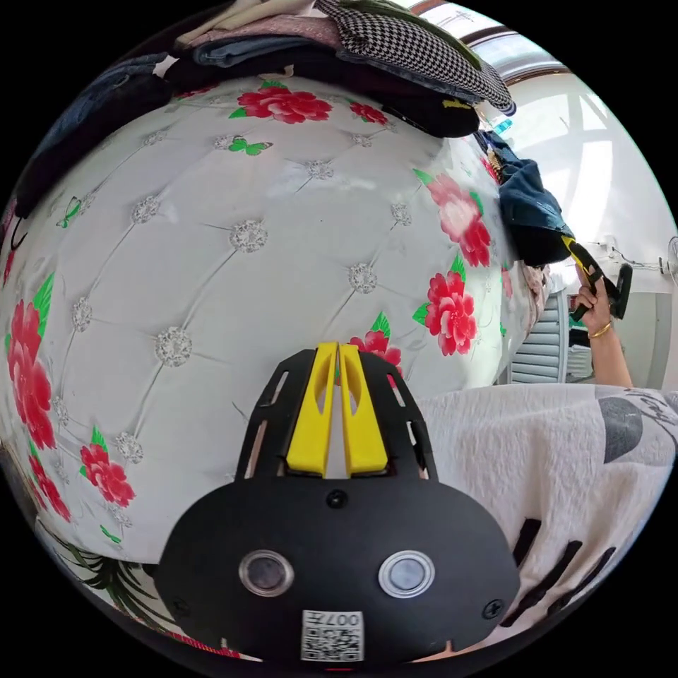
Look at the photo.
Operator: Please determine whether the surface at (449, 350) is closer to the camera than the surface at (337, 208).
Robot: Nope.
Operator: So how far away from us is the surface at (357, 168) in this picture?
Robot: ~0.208 m.
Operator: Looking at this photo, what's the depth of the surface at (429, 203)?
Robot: ~0.261 m.
